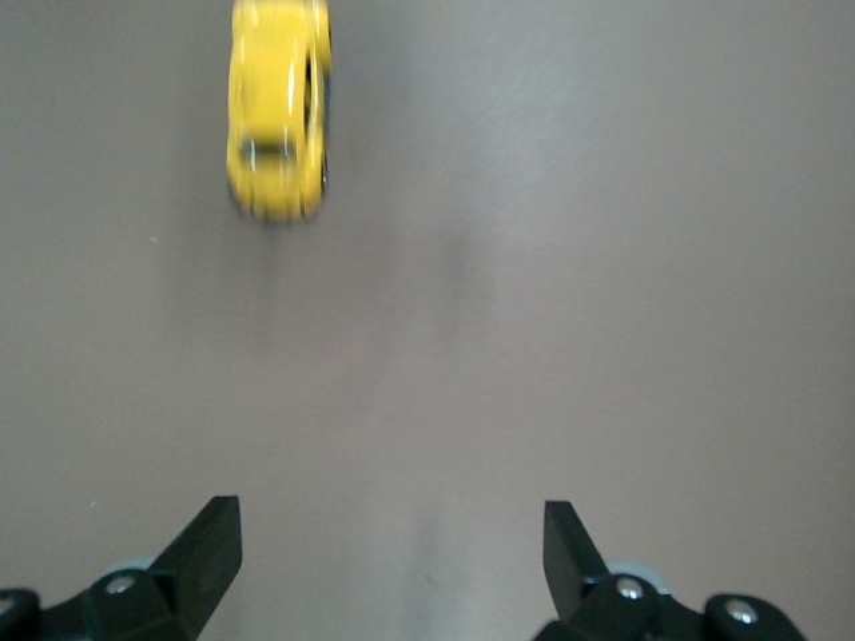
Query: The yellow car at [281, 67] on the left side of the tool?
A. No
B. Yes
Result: B.
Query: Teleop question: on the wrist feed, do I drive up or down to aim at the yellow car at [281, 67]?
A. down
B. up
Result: B.
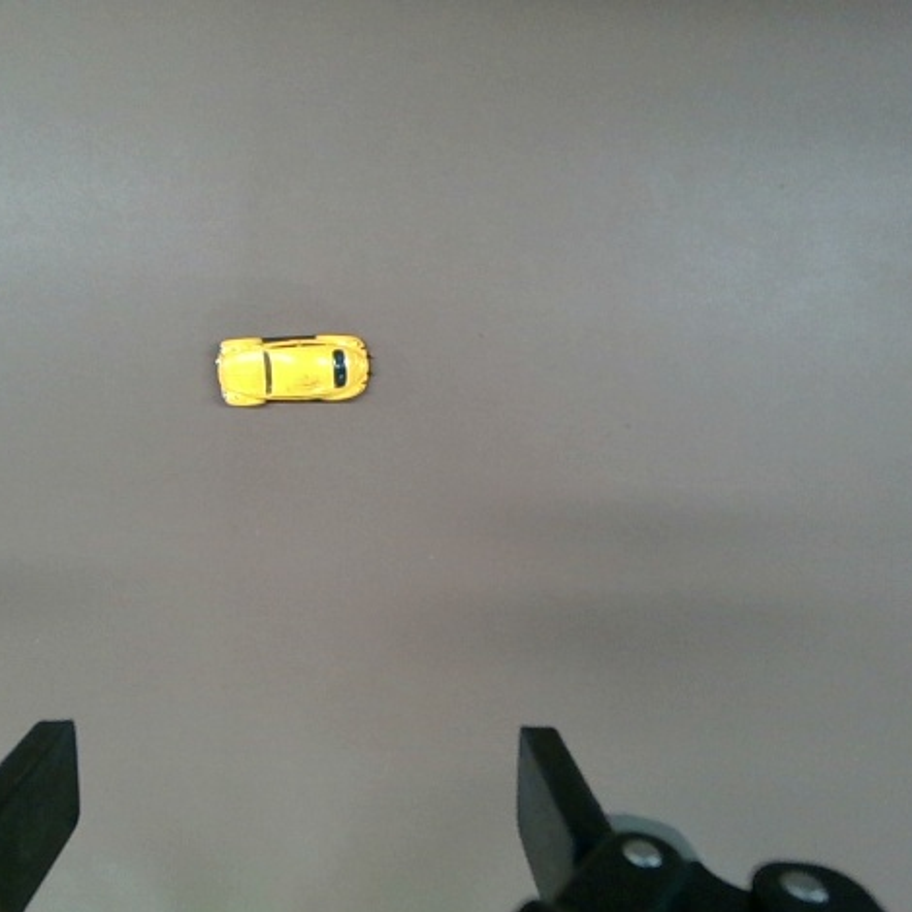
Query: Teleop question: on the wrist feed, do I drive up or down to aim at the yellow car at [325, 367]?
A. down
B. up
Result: B.
